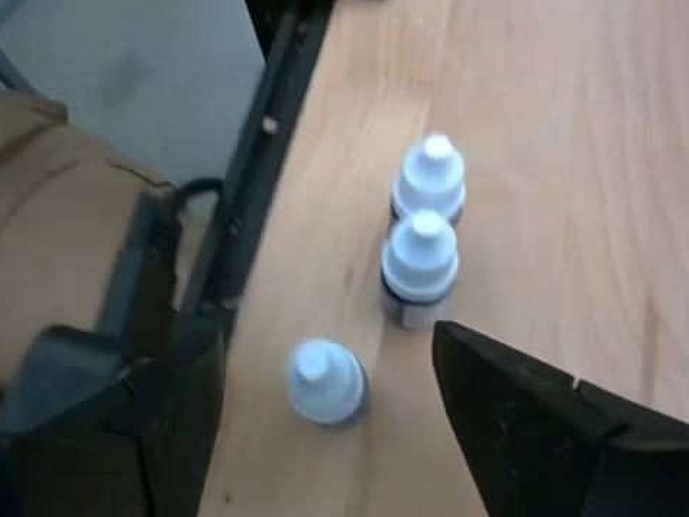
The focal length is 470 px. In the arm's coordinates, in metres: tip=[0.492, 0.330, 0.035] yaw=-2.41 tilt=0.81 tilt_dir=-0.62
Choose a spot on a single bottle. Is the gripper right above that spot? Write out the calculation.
Single bottle: at (326, 383)
Going straight down, the gripper lands at: (330, 338)
Error right in the image ≈ 0.000 m
Error up in the image ≈ -0.012 m
Image right, in the arm's axes = (cos(yaw), sin(yaw)) = (cos(-2.41), sin(-2.41)) = (-0.744, -0.668)
Image up, in the arm's axes = (-sin(yaw), cos(yaw)) = (0.668, -0.744)
Move = error right * image right + error up * image up = 0.000 * (-0.744, -0.668) + (-0.012) * (0.668, -0.744) = (-0.008, 0.009) m
Target = tip + move = (0.492, 0.330) + (-0.008, 0.009) = (0.484, 0.339) m
Distance to move = sqrt((-0.008)^2 + 0.009^2) = 0.012 m
Lined up (within 0.02 m)? 0.012 < 0.02, so yes
